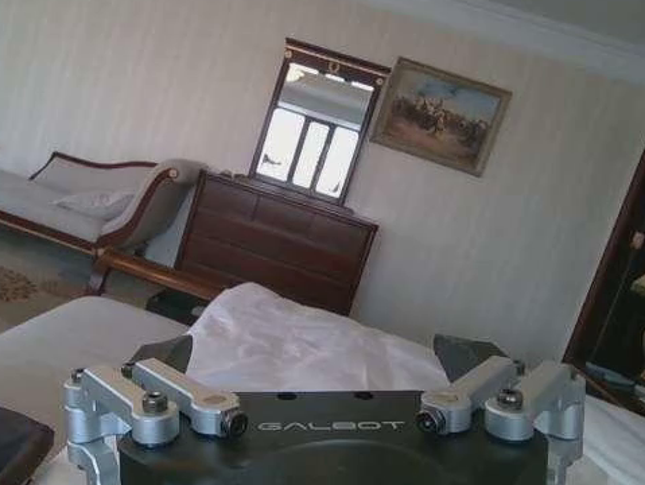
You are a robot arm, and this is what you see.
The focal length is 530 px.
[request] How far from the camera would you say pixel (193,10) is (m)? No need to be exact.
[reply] 3.5m
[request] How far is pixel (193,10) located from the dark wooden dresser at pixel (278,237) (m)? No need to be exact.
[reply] 1.7m
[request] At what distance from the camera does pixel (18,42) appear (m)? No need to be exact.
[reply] 3.5m
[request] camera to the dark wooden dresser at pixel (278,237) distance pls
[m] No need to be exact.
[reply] 3.2m
